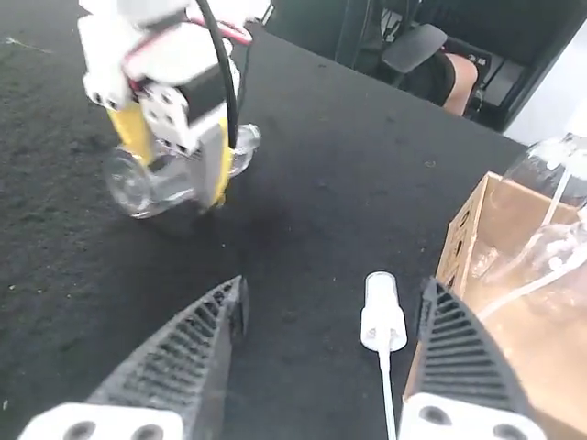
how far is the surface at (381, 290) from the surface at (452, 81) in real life about 70.5 centimeters
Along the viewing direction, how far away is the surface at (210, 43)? about 17.4 centimeters
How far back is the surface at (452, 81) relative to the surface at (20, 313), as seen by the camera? about 60.7 centimeters
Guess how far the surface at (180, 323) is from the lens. about 10.3 centimeters
